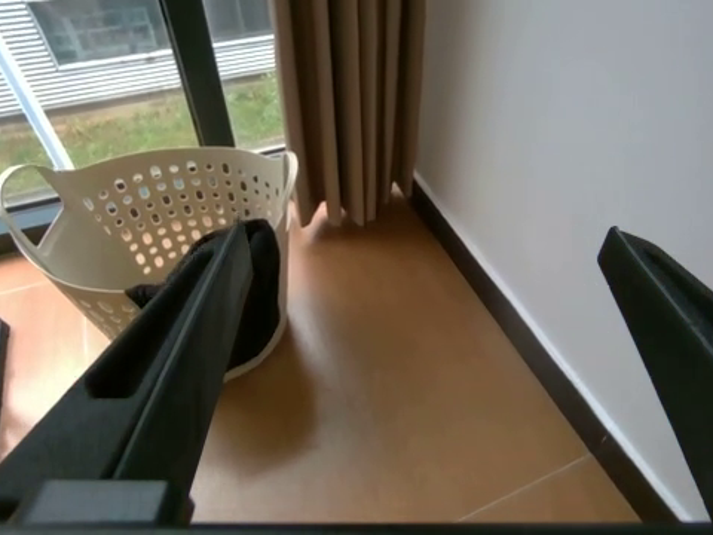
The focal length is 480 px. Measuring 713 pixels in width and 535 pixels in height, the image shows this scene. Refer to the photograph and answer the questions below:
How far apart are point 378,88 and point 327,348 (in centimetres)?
58.7

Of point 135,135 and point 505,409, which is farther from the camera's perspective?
point 135,135

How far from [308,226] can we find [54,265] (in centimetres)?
58.3

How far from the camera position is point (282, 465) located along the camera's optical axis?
2.655 feet

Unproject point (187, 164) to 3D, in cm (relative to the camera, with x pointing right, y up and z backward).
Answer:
(-33.0, 20.4, -96.9)

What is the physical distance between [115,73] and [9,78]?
7.96 inches

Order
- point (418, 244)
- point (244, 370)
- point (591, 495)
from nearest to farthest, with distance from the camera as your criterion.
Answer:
point (591, 495)
point (244, 370)
point (418, 244)

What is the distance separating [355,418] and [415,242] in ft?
1.58

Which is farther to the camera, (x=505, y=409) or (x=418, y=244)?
(x=418, y=244)

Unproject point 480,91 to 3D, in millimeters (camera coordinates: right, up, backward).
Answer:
(223, 314, -838)

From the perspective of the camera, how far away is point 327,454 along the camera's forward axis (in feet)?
2.69

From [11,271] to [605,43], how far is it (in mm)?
1285

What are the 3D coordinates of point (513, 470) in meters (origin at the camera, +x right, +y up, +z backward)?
(0.258, -0.332, -0.762)

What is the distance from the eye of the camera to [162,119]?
4.035ft

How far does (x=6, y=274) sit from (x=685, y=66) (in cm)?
135.3

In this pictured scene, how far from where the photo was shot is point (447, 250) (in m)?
1.14

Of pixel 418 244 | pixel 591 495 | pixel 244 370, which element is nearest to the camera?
pixel 591 495

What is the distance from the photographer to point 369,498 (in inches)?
29.74

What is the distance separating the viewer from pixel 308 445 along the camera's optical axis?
0.83 meters

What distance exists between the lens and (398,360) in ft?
3.11

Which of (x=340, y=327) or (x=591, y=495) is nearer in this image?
(x=591, y=495)

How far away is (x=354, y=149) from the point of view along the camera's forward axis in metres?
1.10

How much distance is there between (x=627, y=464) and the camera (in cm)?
73.7
